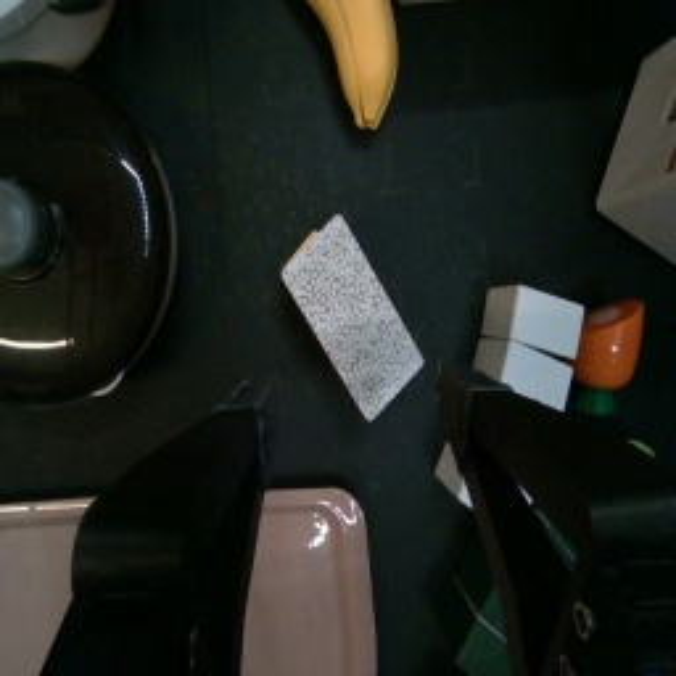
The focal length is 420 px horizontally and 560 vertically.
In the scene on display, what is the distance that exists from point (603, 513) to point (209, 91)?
23.7cm

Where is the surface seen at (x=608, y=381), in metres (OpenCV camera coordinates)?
(0.149, 0.019, 0.228)

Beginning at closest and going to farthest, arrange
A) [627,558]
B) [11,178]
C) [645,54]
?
[627,558]
[11,178]
[645,54]

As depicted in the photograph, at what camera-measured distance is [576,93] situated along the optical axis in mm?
260

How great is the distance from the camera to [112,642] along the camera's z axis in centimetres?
6.6

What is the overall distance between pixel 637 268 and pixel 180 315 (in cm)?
28.1

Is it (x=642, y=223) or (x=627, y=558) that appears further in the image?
(x=642, y=223)

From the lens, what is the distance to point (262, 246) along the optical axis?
9.20 inches

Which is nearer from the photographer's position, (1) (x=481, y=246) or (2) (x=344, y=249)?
(2) (x=344, y=249)

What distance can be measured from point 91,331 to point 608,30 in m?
0.33

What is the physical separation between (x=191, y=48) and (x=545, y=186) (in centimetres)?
21.9

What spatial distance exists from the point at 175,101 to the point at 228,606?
207 millimetres

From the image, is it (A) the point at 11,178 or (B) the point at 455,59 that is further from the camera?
(B) the point at 455,59

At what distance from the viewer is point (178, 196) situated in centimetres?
22.9

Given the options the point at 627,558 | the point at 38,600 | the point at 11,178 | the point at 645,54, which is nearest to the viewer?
the point at 627,558

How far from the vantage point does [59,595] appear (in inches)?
8.54

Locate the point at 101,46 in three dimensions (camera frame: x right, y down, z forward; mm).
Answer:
(-132, -120, 226)

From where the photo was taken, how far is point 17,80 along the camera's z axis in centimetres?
17.4

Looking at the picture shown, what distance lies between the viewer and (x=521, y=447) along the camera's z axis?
92mm

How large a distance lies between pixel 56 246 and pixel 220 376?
0.09 metres

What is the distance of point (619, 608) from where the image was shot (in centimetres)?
6.7

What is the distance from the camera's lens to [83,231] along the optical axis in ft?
0.58

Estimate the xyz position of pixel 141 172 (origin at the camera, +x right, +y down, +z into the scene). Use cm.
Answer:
(-8.7, -5.4, 18.1)
